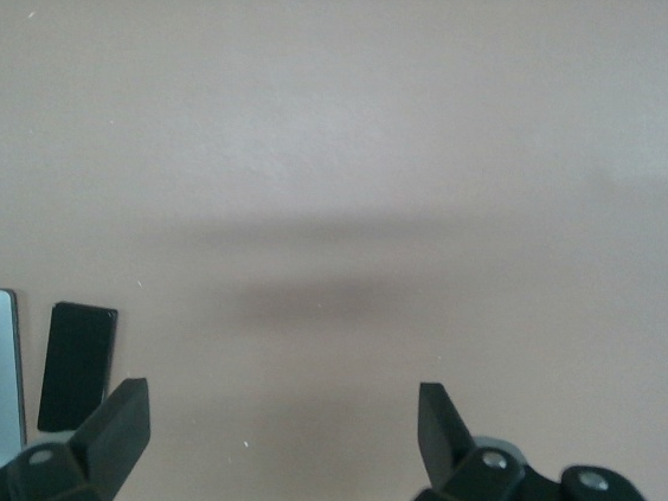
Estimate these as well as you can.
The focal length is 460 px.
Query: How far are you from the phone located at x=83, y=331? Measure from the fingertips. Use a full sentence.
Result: The distance from the fingertips to the phone located at x=83, y=331 is 44.7 centimeters.
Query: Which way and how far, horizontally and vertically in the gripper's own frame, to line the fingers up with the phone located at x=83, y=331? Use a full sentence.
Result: To line the gripper up with the phone located at x=83, y=331 in its own frame, it should move 25.7 centimeters left and 10.2 centimeters down.
